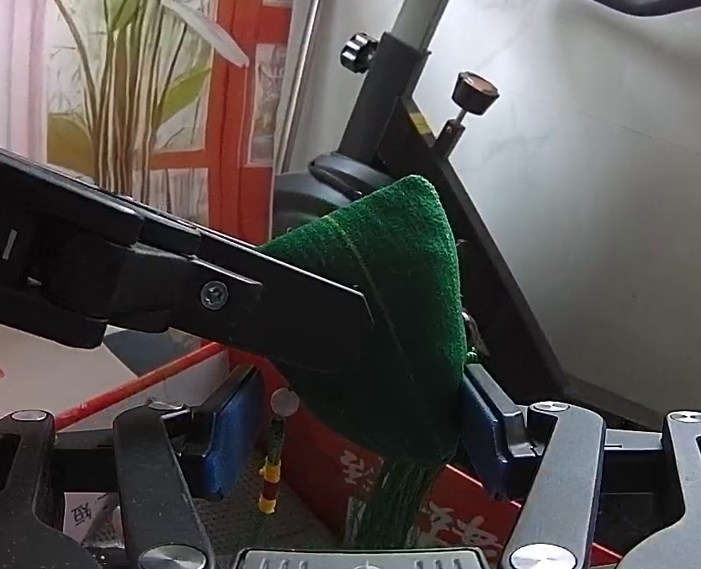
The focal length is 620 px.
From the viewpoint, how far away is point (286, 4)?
66.4 cm

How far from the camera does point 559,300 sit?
1.019 metres

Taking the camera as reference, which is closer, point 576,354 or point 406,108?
point 406,108

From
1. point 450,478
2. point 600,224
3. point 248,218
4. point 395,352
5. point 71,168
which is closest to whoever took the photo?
point 395,352

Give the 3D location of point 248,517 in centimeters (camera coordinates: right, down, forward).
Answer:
(-5.6, 13.0, 33.1)

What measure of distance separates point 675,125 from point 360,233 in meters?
0.864

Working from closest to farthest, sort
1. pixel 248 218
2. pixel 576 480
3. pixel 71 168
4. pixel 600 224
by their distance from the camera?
pixel 576 480 < pixel 71 168 < pixel 248 218 < pixel 600 224

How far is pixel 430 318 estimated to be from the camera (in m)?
0.131

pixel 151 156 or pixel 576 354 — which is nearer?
pixel 151 156

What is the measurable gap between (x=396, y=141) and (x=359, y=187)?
3.22 inches

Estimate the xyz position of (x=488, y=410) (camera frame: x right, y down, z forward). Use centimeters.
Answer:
(2.5, 2.3, 11.2)

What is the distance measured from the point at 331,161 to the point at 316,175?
32 mm

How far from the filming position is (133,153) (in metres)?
0.599

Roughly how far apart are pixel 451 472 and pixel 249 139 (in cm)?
52.5

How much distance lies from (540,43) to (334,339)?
0.934 m

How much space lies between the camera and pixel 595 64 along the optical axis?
86.8 cm

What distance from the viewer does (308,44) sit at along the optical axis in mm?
1100

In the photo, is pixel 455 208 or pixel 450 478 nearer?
pixel 450 478

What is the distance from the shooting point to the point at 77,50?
1.641 feet

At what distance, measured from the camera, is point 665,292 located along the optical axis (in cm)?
89.6

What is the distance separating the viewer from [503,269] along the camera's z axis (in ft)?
2.519

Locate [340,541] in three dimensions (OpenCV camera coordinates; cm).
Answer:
(-0.6, 14.7, 33.7)

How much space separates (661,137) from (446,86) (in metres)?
0.382
